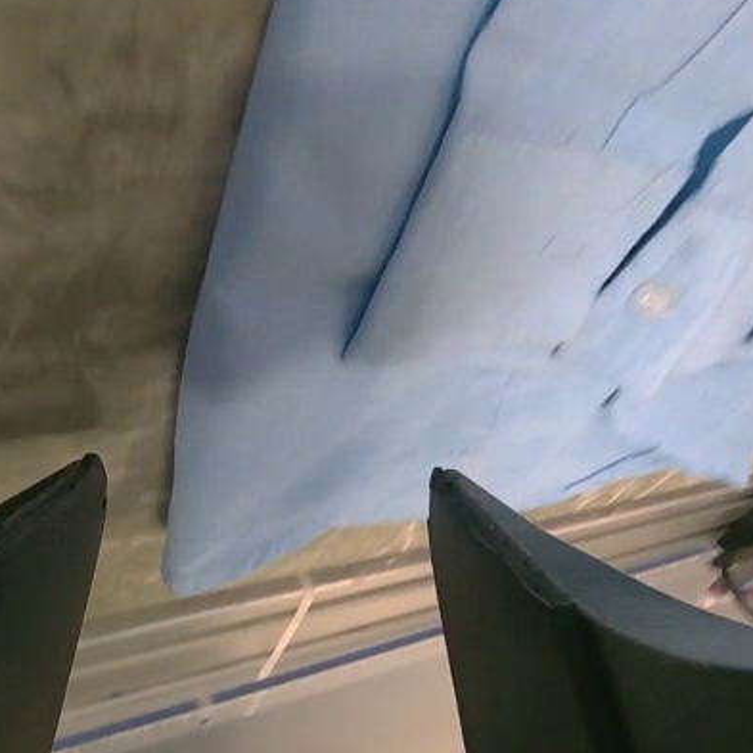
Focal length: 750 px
Q1. Someone facing the camera is told to glance toward the blue cloth seen at (568, 194). With 12 o'clock straight ahead, should they glance nearer 3 o'clock or 9 o'clock?
A1. 9 o'clock

Q2. Is a small leftward camera yaw a good way to centre the blue cloth seen at (568, 194)?
A2. no

